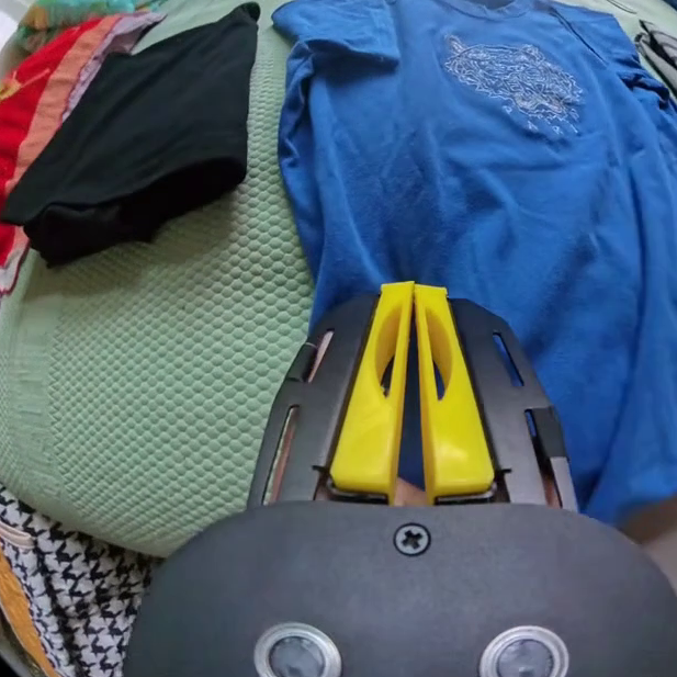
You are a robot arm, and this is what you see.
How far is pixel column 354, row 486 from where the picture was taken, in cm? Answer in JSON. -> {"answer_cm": 6.8}
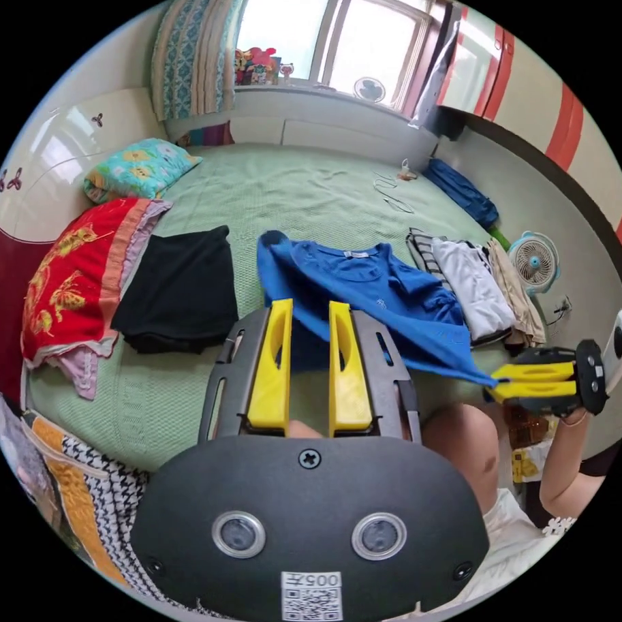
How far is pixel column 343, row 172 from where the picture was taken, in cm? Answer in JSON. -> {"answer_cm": 102.9}
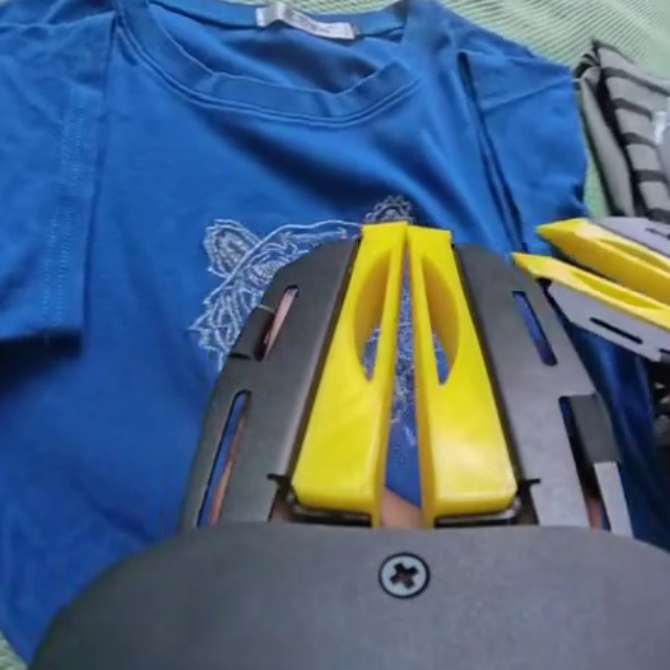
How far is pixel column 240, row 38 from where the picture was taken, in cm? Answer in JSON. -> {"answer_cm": 24.6}
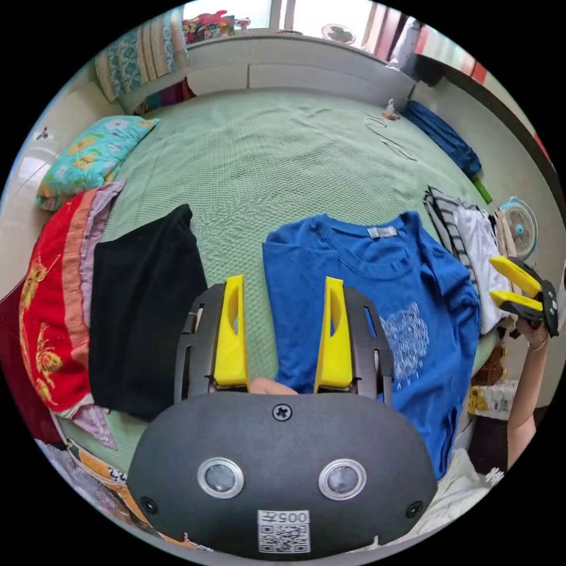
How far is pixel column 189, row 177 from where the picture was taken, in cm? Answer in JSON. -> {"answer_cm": 33.5}
